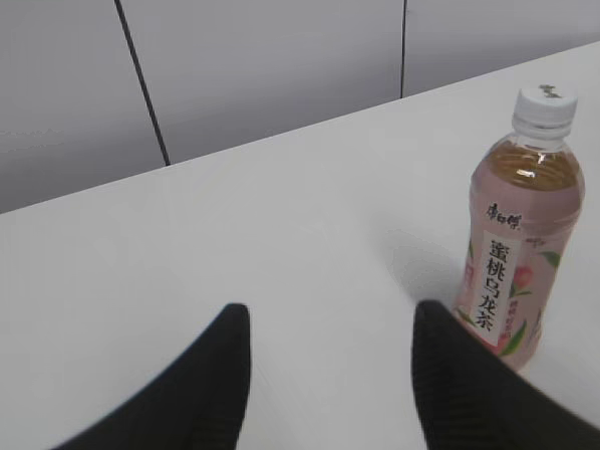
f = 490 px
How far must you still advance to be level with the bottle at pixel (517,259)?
roughly 16.7 cm

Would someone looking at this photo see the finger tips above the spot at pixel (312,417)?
yes

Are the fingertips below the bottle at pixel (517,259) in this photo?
yes

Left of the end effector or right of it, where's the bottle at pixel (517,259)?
right

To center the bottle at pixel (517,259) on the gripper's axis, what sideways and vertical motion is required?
right by 11.5 cm / down by 7.0 cm

